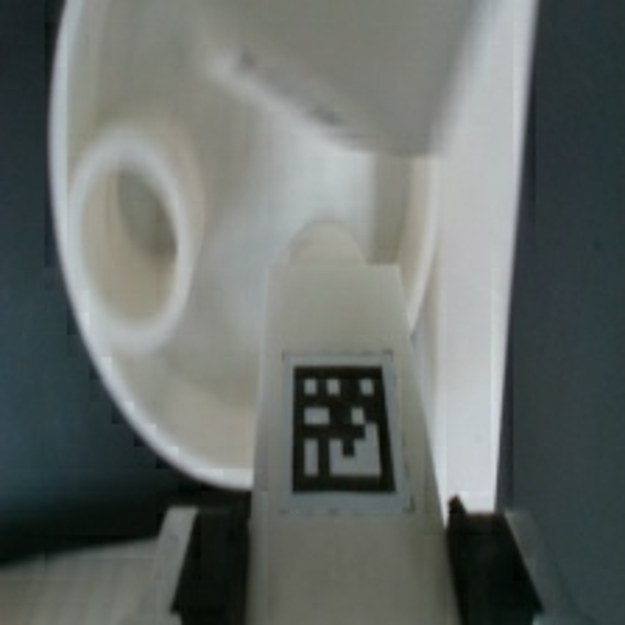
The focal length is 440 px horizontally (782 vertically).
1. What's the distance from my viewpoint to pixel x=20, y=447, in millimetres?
Maybe 167 mm.
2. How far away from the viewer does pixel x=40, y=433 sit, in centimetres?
Somewhere near 16.6 cm.
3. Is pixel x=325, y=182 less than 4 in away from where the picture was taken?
no
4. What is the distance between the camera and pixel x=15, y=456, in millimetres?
Roughly 168 mm from the viewpoint.
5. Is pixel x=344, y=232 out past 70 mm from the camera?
yes
